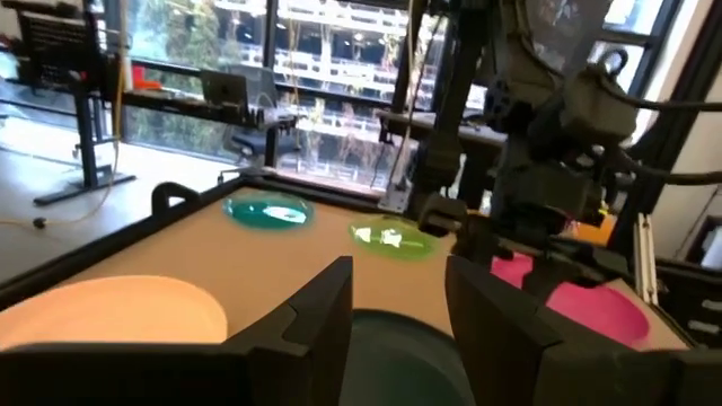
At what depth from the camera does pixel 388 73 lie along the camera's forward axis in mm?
3019

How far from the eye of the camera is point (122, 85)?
2.007 m

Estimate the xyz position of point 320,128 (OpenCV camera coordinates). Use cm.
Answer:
(-38.7, -69.9, 324.9)

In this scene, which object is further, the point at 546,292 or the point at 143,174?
the point at 143,174

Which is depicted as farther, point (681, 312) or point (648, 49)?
point (648, 49)

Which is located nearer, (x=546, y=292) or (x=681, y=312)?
(x=546, y=292)

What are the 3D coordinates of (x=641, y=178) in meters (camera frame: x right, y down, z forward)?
(0.468, -0.047, 0.611)

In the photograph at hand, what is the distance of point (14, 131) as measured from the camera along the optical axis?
3.327 m

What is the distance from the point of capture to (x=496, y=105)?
0.400 metres

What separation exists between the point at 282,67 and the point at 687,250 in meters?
3.619

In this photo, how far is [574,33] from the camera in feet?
3.630

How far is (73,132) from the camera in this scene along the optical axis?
10.880 ft

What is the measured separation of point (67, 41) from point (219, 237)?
2.206 meters

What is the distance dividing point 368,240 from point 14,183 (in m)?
3.158

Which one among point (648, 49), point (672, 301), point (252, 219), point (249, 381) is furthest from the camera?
point (648, 49)

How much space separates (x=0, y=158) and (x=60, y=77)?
1.588 meters

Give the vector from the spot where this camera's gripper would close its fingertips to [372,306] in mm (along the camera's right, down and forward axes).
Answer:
(0, 98, 321)

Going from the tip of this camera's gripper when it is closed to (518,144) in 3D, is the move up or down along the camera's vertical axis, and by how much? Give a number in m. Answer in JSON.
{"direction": "up", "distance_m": 0.081}

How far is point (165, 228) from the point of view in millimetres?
524

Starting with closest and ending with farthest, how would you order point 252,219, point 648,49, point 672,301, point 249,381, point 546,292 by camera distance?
point 249,381
point 546,292
point 252,219
point 672,301
point 648,49

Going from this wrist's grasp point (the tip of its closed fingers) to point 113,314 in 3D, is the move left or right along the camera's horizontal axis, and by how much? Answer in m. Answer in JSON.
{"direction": "left", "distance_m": 0.250}

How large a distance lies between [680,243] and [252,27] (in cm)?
388.6

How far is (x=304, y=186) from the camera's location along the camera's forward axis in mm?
767

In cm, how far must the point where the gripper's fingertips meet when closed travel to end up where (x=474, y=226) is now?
22.9

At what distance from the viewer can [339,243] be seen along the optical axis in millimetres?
570

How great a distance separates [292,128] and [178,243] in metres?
1.960

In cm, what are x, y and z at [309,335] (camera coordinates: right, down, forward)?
(-0.9, 2.2, 6.1)
